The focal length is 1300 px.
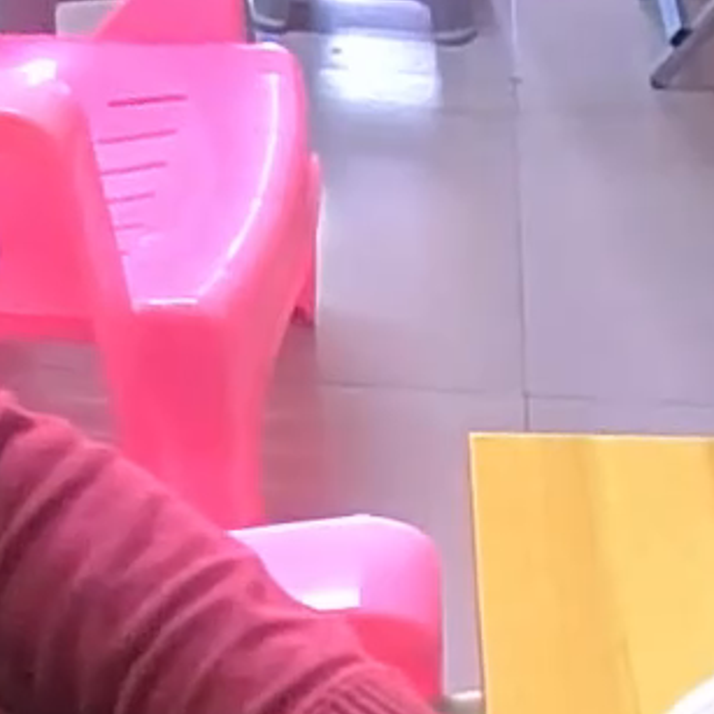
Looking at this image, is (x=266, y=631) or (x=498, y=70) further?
(x=498, y=70)

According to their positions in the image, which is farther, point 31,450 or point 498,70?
point 498,70

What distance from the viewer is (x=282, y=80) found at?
1.10m

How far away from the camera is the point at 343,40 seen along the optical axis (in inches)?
69.64

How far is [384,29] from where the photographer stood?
72.27 inches

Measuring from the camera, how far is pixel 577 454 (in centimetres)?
52.6

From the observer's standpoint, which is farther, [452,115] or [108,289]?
[452,115]

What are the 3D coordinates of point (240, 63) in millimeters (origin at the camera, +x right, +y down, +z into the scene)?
(-98, -248, 1110)

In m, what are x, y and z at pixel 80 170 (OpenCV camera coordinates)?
(-0.146, -0.098, 0.702)

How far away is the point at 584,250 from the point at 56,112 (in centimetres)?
98.3

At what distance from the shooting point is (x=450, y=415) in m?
1.26

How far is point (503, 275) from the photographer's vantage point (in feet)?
5.26

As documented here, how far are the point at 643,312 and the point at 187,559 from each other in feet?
4.14

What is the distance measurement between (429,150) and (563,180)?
176 mm

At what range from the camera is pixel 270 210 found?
102.1 cm

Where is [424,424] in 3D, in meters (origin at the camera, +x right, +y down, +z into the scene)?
(0.066, 0.066, 1.271)

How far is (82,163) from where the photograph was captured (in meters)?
0.70

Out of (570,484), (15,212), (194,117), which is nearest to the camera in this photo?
(570,484)

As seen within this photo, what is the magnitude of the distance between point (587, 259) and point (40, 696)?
1307mm

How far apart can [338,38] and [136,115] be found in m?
0.75

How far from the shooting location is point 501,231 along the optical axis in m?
1.61

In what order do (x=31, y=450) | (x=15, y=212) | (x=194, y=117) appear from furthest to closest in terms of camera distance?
(x=194, y=117), (x=15, y=212), (x=31, y=450)

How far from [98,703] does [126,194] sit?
71.9 cm
